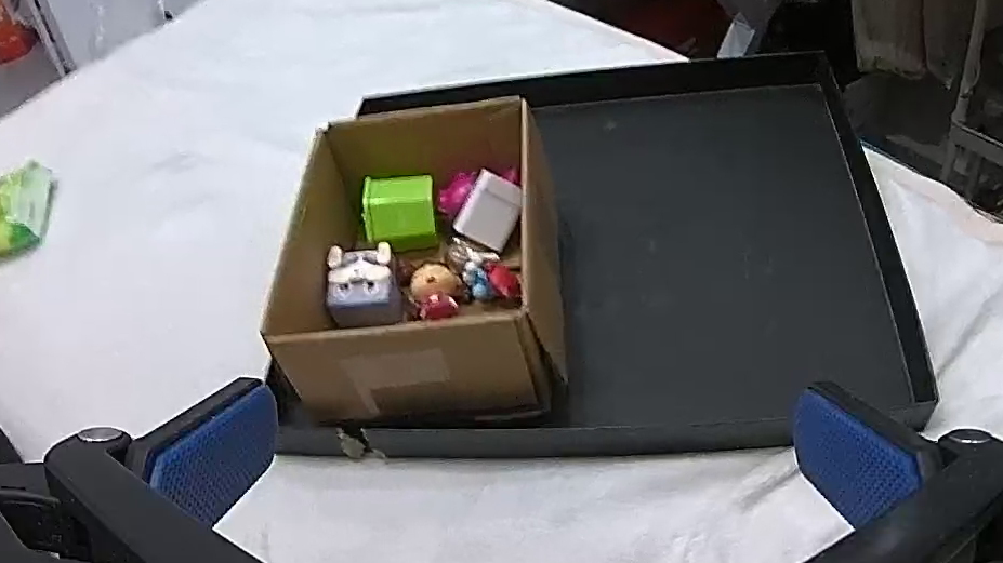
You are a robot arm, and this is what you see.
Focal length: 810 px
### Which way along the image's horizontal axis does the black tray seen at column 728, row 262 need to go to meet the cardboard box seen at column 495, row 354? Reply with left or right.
Left

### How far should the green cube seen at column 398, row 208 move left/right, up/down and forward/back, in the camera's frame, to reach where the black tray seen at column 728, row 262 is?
Right 22.4 cm, down 3.6 cm and back 1.2 cm

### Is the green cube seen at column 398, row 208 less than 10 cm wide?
Yes

